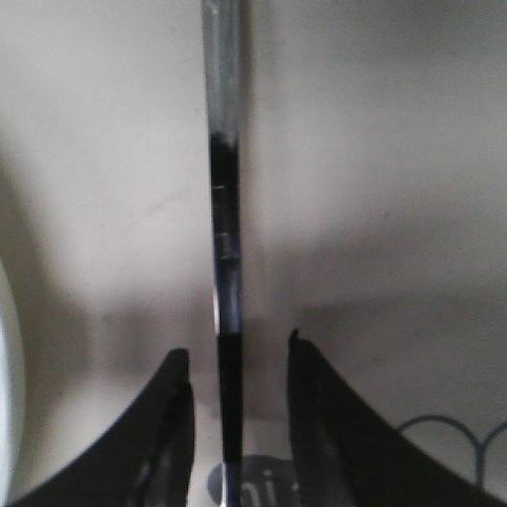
<question>Say the move that gets the fingers lined up with the fork handle at column 226, row 255.</question>
<answer>The in-plane displacement between the gripper axis and the fork handle at column 226, row 255 amounts to 0.4 cm left and 2.3 cm up.</answer>
<question>What's the forward offset of the fork handle at column 226, row 255 from the fingertips along the tool axis?</question>
<answer>For the fingertips to be even with the fork handle at column 226, row 255, the arm must advance 2.1 cm.</answer>
